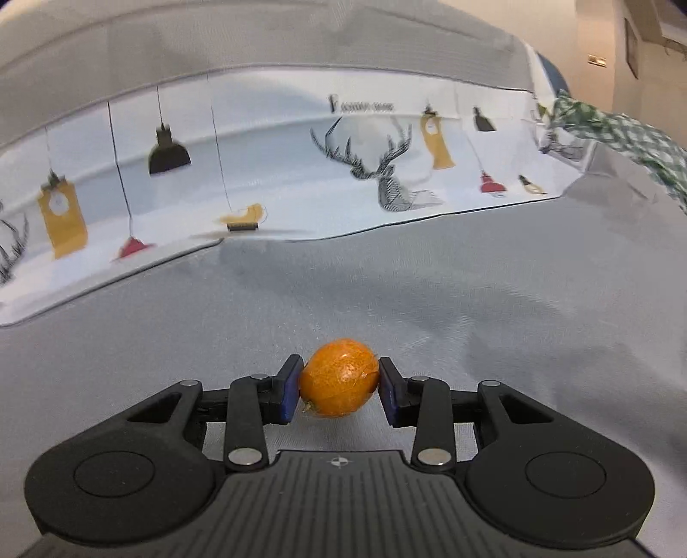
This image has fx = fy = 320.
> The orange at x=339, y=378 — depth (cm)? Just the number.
11.5
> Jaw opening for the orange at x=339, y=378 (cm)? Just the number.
3.3
